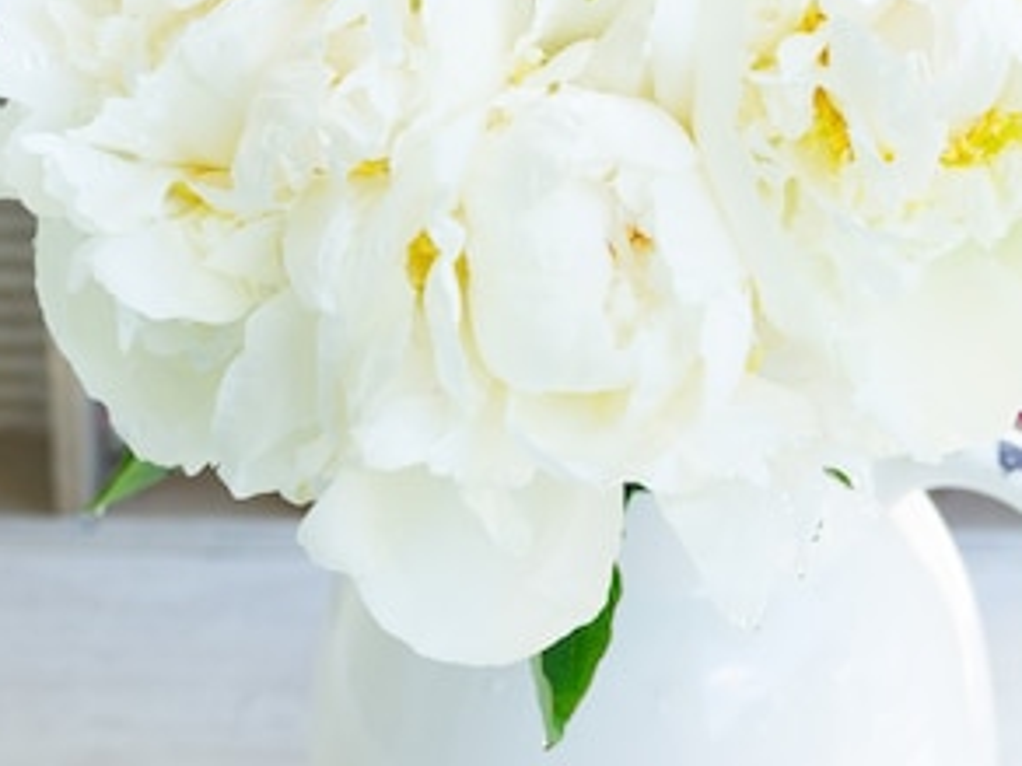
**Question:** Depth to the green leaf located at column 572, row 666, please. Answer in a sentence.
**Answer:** From the look of it, the green leaf located at column 572, row 666 is 1206 millimeters from the camera.

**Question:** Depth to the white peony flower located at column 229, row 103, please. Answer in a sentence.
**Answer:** From the look of it, the white peony flower located at column 229, row 103 is 1149 millimeters from the camera.

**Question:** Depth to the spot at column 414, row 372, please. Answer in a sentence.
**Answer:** From the look of it, the spot at column 414, row 372 is 1134 millimeters from the camera.

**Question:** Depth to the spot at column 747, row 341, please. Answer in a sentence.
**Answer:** From the look of it, the spot at column 747, row 341 is 1129 millimeters from the camera.

